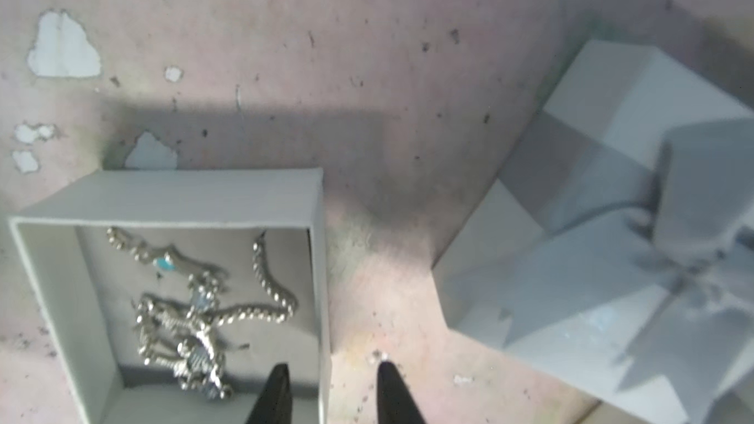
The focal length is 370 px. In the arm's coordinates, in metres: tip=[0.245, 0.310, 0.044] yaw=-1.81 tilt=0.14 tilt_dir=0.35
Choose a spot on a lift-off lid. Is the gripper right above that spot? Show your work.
Lift-off lid: pixel (650, 260)
Spot straight below the gripper: (333, 311)
Gap right in the picture ≈ 0.075 m
Gap up in the picture ≈ 0.031 m
Picture right, in the arm's axes = (cos(yaw), sin(yaw)) = (cos(-1.81), sin(-1.81)) = (-0.237, -0.972)
Picture up, in the arm's axes = (-sin(yaw), cos(yaw)) = (0.972, -0.237)
Move = gap right · picture right + gap up · picture up = 0.075 · (-0.237, -0.972) + 0.031 · (0.972, -0.237) = (0.012, -0.080) m
Goal = tip + move = (0.245, 0.310) + (0.012, -0.080) = (0.257, 0.230) m
Distance to move = √(0.012² + (-0.080)²) = 0.081 m
Lined up (within 0.02 m)? 0.081 ≥ 0.02, so no
